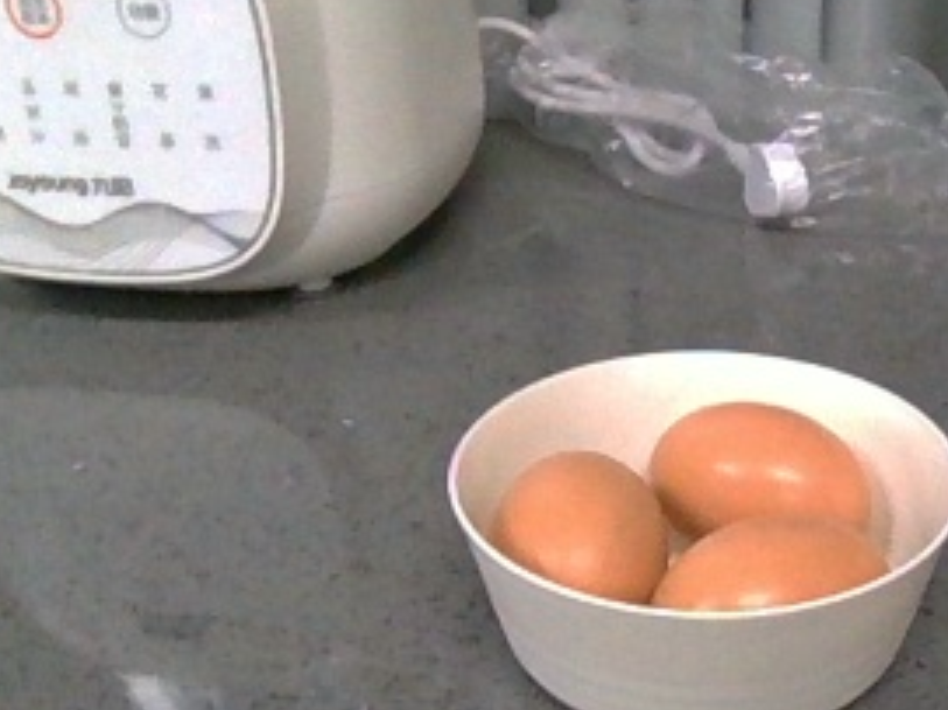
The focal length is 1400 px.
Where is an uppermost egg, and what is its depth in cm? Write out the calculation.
Position in the image: (732, 459)
Edge pixels: (648, 472), (858, 464)
Span in the image = √((858 - 648)² + (472 - 464)²) = 210 px
True span ≈ 5.3 cm
Depth = focal length · true span / span in the image = 1400 · 5.3 / 210 = 35.3 cm
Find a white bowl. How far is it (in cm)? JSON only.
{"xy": [662, 673], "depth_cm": 29.2}
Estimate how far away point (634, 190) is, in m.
0.636
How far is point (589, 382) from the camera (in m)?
0.365
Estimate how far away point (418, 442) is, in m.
0.433
